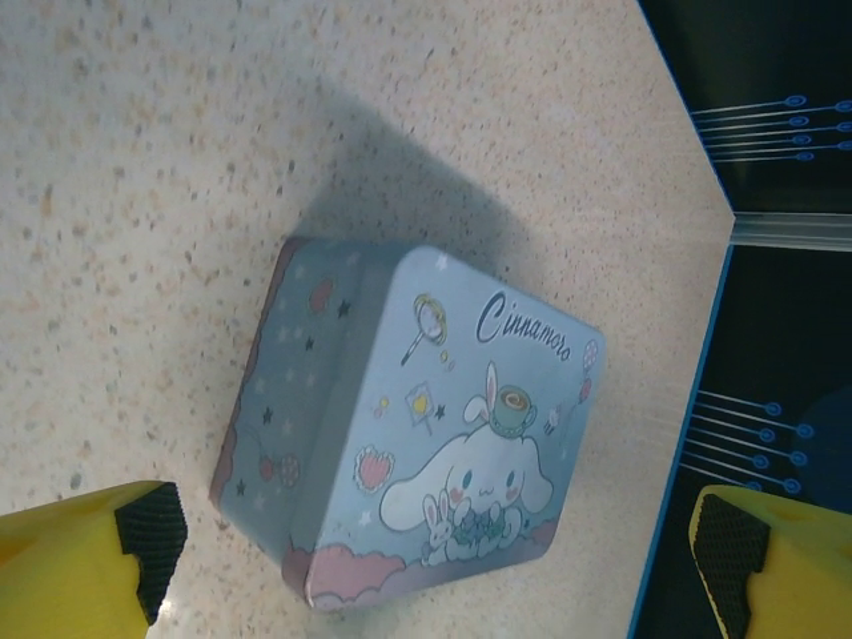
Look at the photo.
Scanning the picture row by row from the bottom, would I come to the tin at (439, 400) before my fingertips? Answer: no
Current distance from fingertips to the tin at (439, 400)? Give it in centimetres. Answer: 10.2 centimetres
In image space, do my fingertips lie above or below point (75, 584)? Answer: above
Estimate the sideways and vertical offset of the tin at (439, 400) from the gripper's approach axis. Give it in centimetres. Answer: right by 0.2 centimetres and down by 4.3 centimetres
